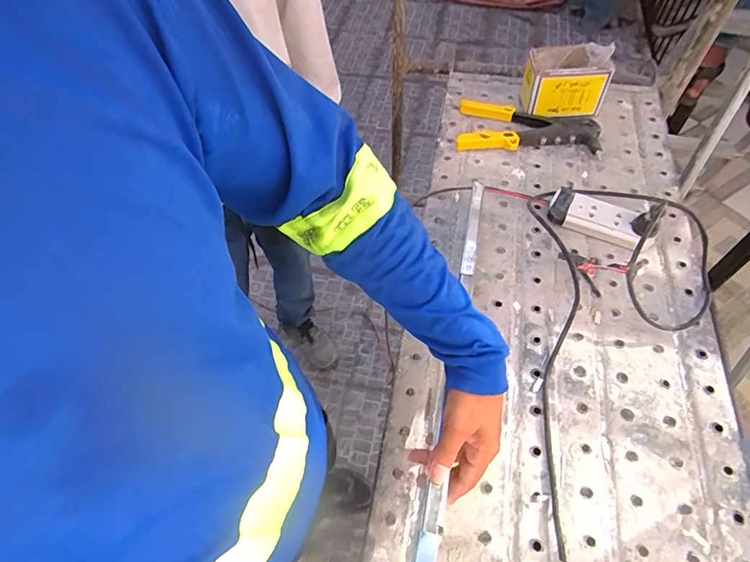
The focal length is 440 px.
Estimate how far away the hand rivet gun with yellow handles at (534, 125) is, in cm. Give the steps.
Edges: (456, 138), (600, 142)
Physical span: about 25.9 cm
Span in pixels = sqrt((600 - 456)^2 + (142 - 138)^2) = 144 px
Distance = focal length * physical span / span in pixels = 440 * 25.9 / 144 = 79.1 cm
